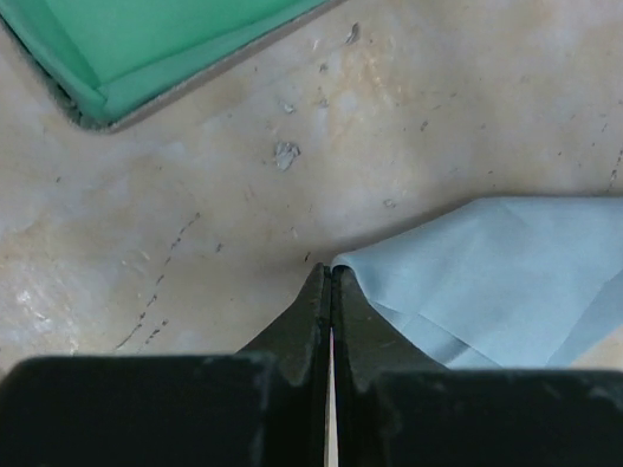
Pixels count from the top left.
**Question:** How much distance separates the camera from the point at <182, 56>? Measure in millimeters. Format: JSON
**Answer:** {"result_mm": 122}

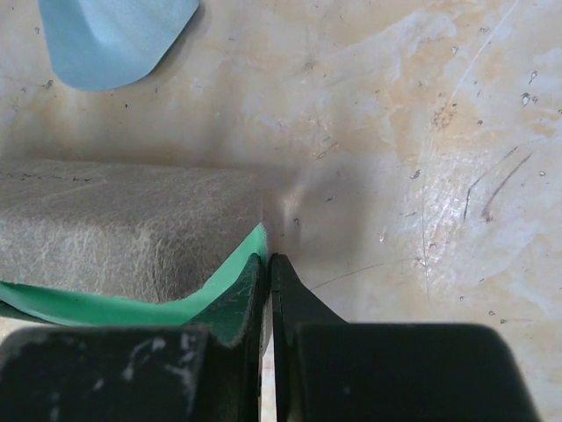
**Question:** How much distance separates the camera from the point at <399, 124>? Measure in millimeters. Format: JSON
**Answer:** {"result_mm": 127}

